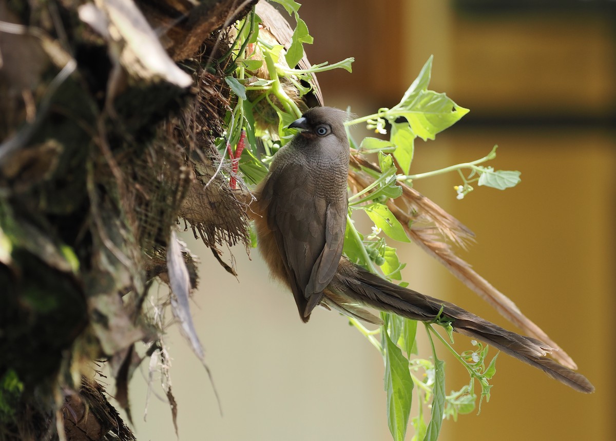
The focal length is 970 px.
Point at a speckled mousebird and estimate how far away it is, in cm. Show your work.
Pixel: (320, 240)
Edges: (268, 176), (593, 390)
Span in the image = √((593 − 268)² + (390 − 176)²) = 389 px
Real span ≈ 26.1 cm
Depth = focal length × real span ÷ span in the image = 970 × 26.1 ÷ 389 = 65.1 cm
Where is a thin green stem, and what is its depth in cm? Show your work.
Pixel: (451, 168)
Edges: (398, 180), (495, 157)
Span in the image = √((495 − 398)² + (180 − 157)²) = 100 px
Real span ≈ 6.4 cm
Depth = focal length × real span ÷ span in the image = 970 × 6.4 ÷ 100 = 62.1 cm
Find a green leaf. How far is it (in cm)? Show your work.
Pixel: (430, 114)
Edges: (397, 116), (468, 110)
Span in the image = √((468 − 397)² + (116 − 110)²) = 71 px
Real span ≈ 4.6 cm
Depth = focal length × real span ÷ span in the image = 970 × 4.6 ÷ 71 = 62.8 cm
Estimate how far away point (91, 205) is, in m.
0.433
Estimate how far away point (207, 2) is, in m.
0.451
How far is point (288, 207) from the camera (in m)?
0.658
